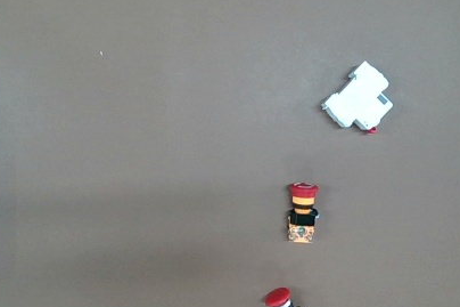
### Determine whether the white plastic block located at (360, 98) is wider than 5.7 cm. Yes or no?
Yes.

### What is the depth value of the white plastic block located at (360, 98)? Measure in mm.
560 mm.

